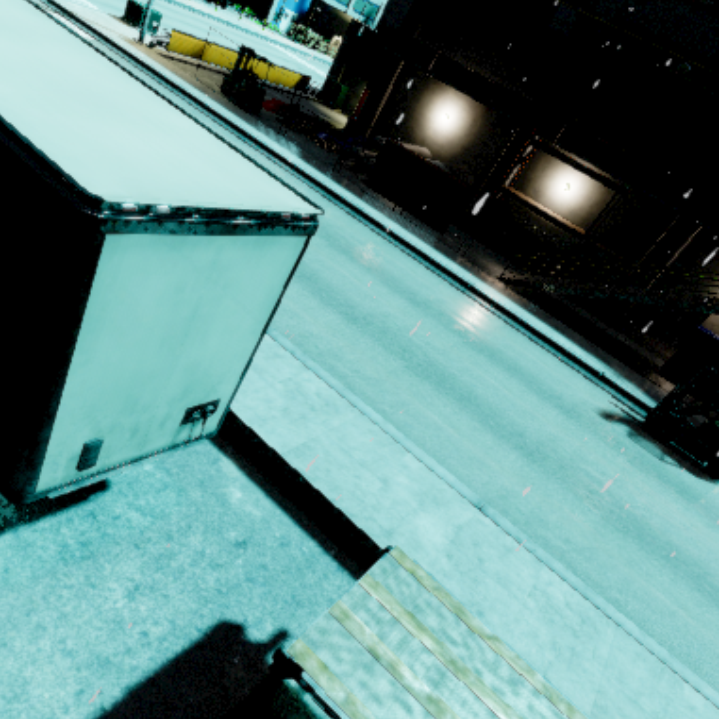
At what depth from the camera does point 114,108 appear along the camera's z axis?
5.51 m

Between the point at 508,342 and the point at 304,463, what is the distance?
11893mm

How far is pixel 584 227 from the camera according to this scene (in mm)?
30619

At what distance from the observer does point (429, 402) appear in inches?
514

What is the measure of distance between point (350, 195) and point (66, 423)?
67.9 ft

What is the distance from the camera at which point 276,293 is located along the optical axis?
19.8 feet

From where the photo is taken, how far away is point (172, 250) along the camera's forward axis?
4.46 m

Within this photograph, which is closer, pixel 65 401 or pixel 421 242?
pixel 65 401

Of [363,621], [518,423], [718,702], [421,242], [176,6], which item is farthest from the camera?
[176,6]

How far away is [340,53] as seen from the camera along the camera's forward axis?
4309cm

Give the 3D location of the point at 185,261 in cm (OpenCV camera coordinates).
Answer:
(-137, -75, 465)

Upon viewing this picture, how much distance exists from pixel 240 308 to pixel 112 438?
5.64ft

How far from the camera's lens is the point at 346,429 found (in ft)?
32.8

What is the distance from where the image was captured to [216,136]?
6.39 m

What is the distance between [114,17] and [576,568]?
3487 cm

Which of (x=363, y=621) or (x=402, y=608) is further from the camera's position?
(x=402, y=608)

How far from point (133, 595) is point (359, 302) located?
36.0ft

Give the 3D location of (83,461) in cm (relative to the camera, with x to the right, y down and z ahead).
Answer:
(-250, 93, 510)

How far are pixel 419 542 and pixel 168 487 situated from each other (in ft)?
11.8

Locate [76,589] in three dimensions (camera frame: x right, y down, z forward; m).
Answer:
(-2.92, 2.38, 5.66)

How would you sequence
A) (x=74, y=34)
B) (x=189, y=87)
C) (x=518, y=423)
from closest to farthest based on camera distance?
(x=74, y=34), (x=518, y=423), (x=189, y=87)

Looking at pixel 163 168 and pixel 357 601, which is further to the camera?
pixel 357 601

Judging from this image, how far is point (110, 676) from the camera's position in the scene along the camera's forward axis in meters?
5.13
